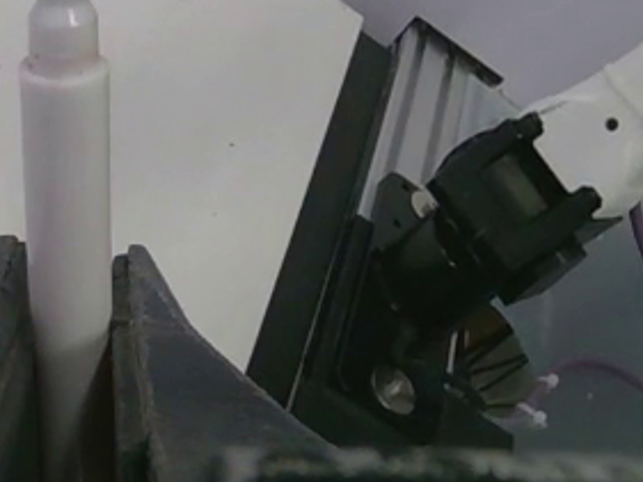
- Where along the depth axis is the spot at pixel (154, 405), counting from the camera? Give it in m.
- 0.09 m
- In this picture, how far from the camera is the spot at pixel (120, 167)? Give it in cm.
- 57 cm
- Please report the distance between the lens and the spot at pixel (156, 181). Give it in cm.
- 58 cm
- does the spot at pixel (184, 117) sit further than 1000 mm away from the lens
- no
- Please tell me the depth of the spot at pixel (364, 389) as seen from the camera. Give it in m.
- 0.58 m
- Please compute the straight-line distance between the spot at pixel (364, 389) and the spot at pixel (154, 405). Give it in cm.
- 50 cm
